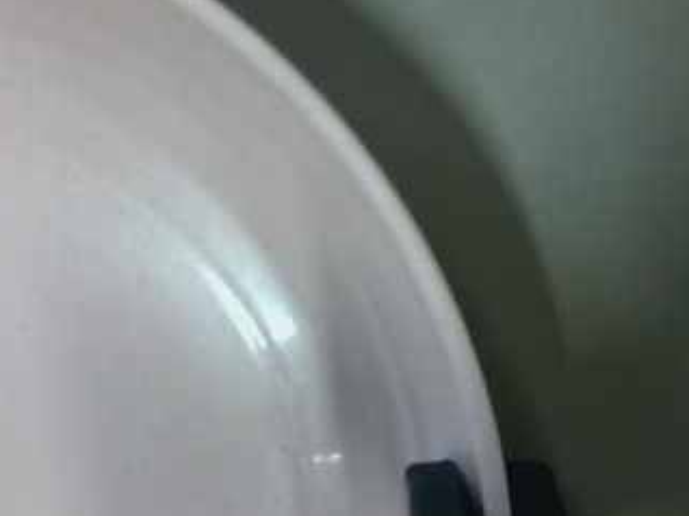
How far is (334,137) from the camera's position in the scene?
5.69 inches

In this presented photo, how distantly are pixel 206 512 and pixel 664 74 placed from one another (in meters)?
0.10

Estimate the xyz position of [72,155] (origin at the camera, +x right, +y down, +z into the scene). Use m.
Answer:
(-0.043, -0.017, 0.162)

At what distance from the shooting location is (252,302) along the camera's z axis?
16.3 cm

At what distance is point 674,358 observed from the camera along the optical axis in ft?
0.52

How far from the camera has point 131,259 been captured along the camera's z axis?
0.544 ft

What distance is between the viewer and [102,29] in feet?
0.49

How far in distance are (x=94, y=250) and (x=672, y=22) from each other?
98mm

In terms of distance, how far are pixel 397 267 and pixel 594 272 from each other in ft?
0.11

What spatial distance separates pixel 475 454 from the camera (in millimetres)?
148

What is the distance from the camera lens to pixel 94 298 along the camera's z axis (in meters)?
0.17

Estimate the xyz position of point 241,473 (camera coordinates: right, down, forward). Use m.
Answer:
(-0.017, 0.036, 0.173)

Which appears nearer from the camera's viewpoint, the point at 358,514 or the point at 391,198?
the point at 391,198

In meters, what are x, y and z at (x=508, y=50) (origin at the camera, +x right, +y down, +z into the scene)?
(0.025, -0.032, 0.150)

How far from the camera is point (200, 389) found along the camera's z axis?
0.558 ft

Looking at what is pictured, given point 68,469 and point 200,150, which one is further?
point 68,469

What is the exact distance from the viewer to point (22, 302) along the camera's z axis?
17.3cm

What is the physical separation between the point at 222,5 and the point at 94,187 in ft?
0.13

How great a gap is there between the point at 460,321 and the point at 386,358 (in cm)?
1.5

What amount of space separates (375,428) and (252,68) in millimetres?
59
